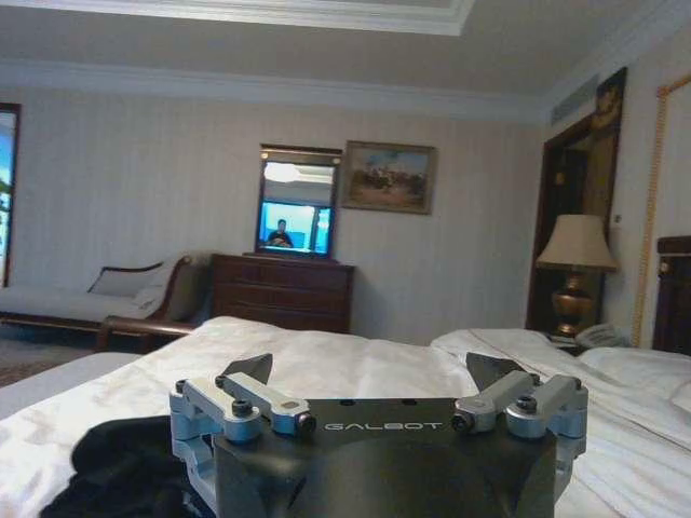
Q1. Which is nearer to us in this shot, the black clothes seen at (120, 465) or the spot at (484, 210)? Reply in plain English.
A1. Weighing the black clothes seen at (120, 465) against the spot at (484, 210) for camera distance, the nearer is the black clothes seen at (120, 465).

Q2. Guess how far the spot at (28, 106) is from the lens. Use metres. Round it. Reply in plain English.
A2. The spot at (28, 106) lies at roughly 3.9 metres from the camera.

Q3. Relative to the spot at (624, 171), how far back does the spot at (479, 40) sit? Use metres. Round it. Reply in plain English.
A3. The depth offset of the spot at (479, 40) relative to the spot at (624, 171) is 0.4 metres.

